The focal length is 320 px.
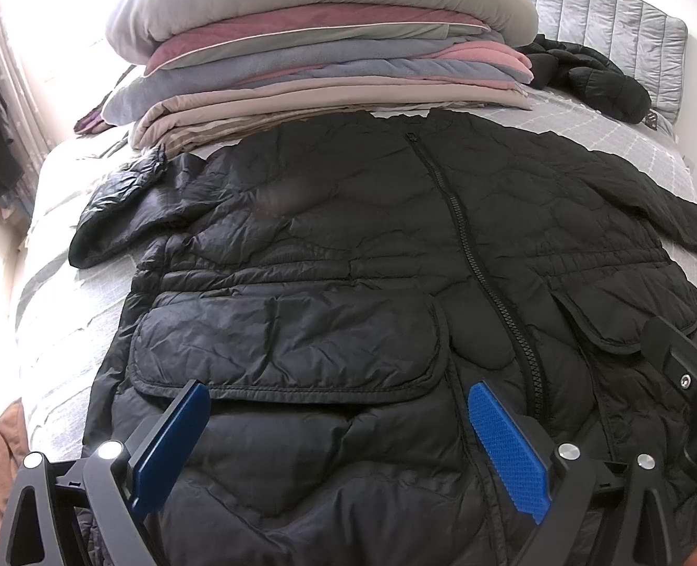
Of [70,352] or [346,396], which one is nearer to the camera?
[346,396]

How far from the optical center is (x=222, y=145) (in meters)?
0.513

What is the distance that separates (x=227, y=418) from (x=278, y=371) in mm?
39

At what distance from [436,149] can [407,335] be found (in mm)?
317

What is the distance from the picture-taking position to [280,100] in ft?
1.657

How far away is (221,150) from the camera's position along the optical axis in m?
0.422

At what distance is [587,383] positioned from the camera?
166 millimetres

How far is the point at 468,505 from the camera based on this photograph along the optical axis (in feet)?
0.388

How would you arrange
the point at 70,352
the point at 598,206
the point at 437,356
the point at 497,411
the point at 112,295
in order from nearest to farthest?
the point at 497,411 → the point at 437,356 → the point at 70,352 → the point at 112,295 → the point at 598,206

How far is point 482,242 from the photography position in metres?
0.271

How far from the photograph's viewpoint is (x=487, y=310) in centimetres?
21.5

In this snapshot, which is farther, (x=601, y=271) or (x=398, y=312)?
(x=601, y=271)

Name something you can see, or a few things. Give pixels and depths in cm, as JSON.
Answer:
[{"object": "large black quilted jacket", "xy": [366, 266], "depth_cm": 24.9}]

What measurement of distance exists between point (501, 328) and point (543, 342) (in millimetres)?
33

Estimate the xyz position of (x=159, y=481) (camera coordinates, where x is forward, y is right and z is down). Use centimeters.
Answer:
(6.4, -5.1, 5.4)

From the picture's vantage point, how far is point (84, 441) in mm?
144

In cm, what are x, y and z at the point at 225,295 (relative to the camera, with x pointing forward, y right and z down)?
(23.3, -9.3, 0.9)

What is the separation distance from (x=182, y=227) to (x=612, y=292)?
39.2 centimetres
